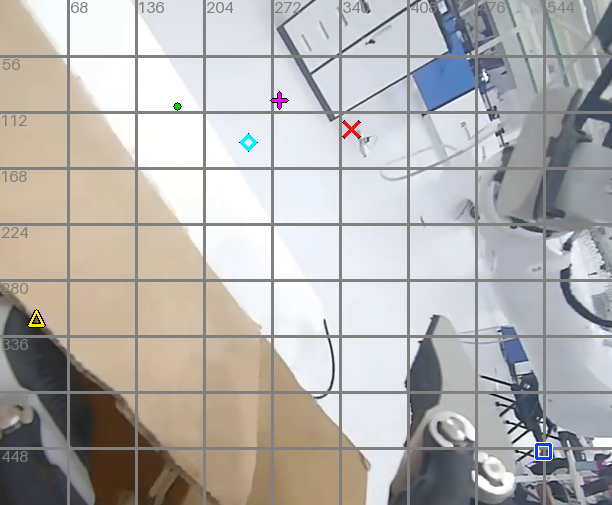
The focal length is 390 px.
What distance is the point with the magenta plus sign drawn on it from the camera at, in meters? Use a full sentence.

The picture puts the point with the magenta plus sign drawn on it at a depth of 2.51 m.

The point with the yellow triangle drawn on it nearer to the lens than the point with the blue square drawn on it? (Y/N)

Y

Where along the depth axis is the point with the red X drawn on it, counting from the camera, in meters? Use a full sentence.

The point with the red X drawn on it sits 3.45 m from the camera.

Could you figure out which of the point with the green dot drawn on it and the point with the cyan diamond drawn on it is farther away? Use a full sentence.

Of the point with the green dot drawn on it and the point with the cyan diamond drawn on it, the one farther from the camera is the point with the cyan diamond drawn on it.

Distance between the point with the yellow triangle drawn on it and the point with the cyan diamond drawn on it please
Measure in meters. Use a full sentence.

A straight line from the point with the yellow triangle drawn on it to the point with the cyan diamond drawn on it would be 2.09 m long.

